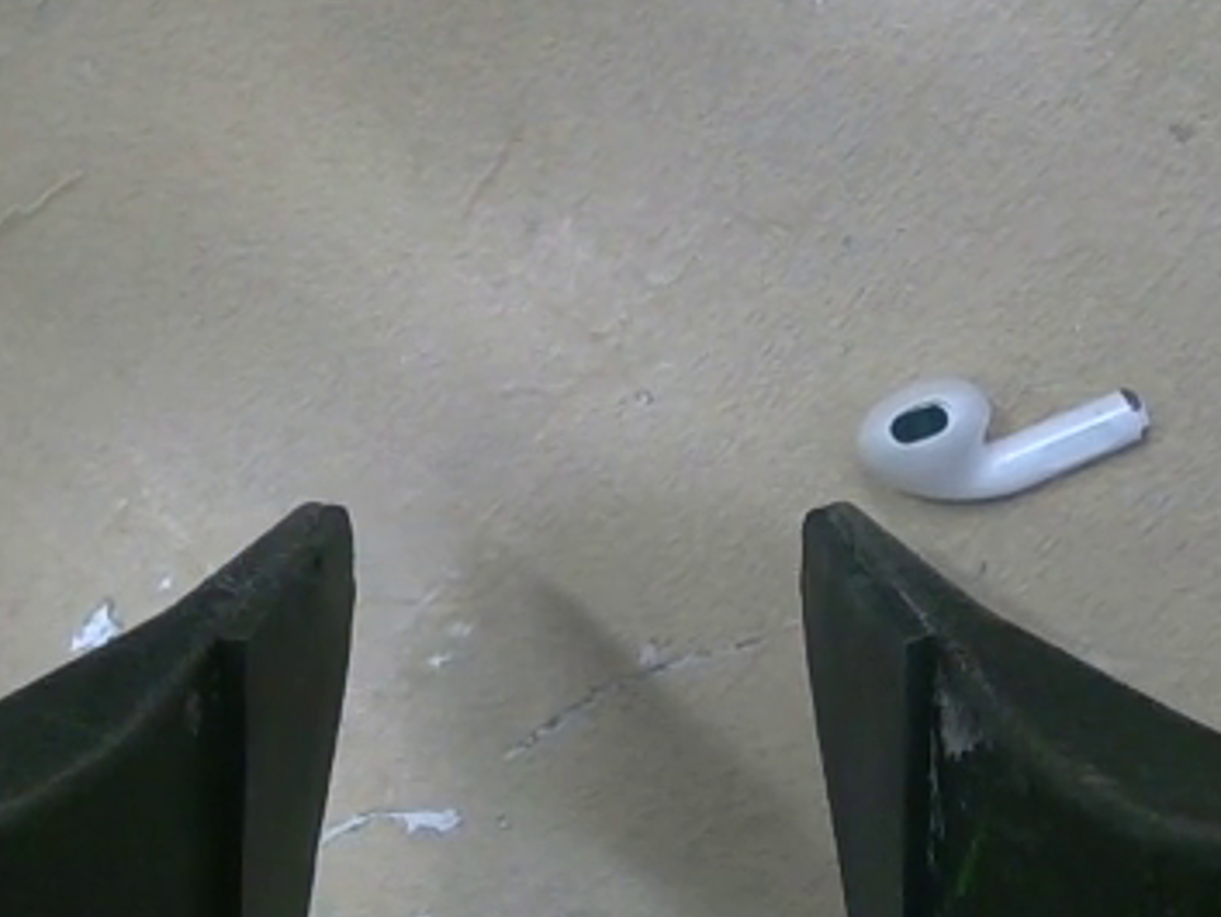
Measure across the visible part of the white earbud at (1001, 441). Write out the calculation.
Physical span ≈ 3.2 cm
Edge pixels: (859, 441), (1136, 441)
Span in pixels = 1136 - 859 = 277 px
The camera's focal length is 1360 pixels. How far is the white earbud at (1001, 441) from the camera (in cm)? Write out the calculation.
Distance = focal length × physical span / span in pixels = 1360 × 3.2 / 277 = 15.7 cm
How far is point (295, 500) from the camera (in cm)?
18.4
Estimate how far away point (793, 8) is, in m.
0.172
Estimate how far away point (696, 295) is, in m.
0.173
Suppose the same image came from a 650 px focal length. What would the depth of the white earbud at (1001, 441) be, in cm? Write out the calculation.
Distance = focal length × physical span / span in pixels = 650 × 3.2 / 277 = 7.5 cm
